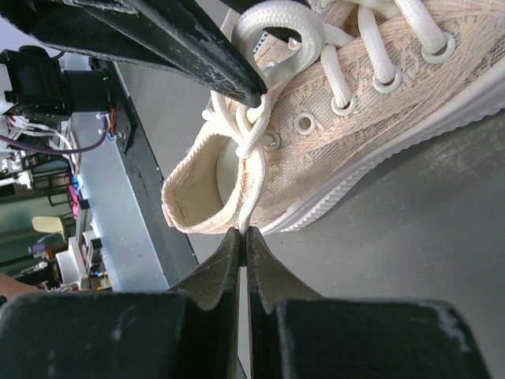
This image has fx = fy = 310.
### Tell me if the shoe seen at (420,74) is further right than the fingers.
yes

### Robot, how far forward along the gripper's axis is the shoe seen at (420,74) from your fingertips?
For the fingertips to be even with the shoe seen at (420,74), the arm must advance 0.010 meters.

